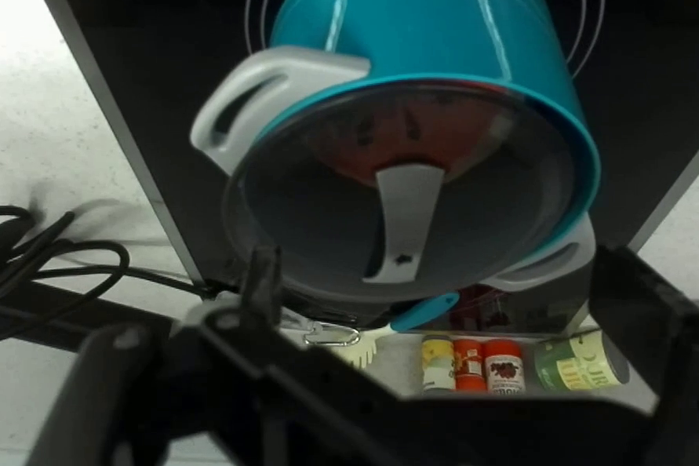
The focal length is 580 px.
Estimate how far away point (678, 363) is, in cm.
9.4
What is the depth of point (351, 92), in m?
0.15
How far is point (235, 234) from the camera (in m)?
0.20
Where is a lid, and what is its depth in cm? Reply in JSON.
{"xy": [405, 185], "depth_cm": 17.0}
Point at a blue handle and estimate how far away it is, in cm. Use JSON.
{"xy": [409, 324], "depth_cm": 45.8}
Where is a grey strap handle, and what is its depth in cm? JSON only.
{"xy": [290, 71], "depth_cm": 14.8}
